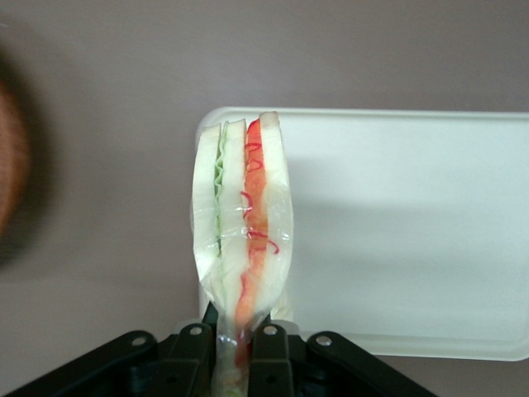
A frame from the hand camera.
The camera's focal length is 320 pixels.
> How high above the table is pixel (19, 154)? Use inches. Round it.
Pixel (19, 154) is 2 in above the table.
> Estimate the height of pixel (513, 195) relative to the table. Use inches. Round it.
Pixel (513, 195) is 0 in above the table.
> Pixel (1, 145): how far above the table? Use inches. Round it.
Measured up from the table, pixel (1, 145) is at 2 in.
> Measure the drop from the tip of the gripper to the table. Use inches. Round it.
The tool tip's height over the table is 7 in.
